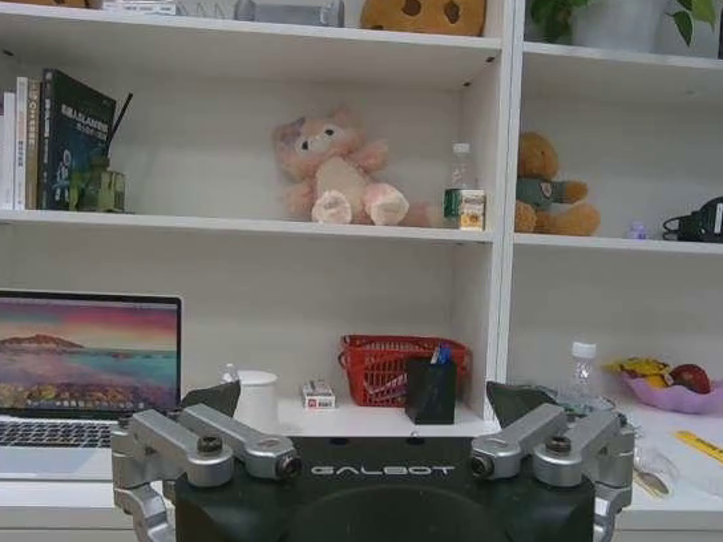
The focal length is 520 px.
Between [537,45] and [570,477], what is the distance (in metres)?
0.98

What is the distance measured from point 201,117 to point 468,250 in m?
0.64

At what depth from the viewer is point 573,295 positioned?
1231 mm

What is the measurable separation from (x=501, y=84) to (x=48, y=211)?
824 millimetres

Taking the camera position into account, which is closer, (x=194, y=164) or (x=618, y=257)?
(x=194, y=164)

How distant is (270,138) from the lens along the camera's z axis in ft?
3.71

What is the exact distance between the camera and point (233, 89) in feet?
3.67

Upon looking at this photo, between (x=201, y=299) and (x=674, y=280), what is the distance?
43.34 inches

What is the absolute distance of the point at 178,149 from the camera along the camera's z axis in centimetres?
110.9

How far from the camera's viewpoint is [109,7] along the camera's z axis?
94.0 cm

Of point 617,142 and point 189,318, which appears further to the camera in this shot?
point 617,142

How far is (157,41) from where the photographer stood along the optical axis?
3.062 ft

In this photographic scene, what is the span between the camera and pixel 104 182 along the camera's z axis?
0.97 metres

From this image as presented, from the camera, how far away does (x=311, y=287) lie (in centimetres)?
115.2

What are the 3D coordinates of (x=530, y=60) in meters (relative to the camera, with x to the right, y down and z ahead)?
(0.315, -0.393, 0.979)

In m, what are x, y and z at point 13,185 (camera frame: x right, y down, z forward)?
(-0.622, -0.154, 0.898)

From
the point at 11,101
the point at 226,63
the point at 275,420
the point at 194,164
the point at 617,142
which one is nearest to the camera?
the point at 275,420

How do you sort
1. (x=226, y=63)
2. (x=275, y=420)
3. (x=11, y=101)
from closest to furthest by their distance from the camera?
1. (x=275, y=420)
2. (x=11, y=101)
3. (x=226, y=63)

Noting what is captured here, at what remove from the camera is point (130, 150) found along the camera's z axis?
1098 millimetres

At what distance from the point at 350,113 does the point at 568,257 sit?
1.952 feet

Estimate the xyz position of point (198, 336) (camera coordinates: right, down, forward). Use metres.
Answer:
(-0.358, 0.145, 1.127)

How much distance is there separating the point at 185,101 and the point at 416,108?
1.661 feet
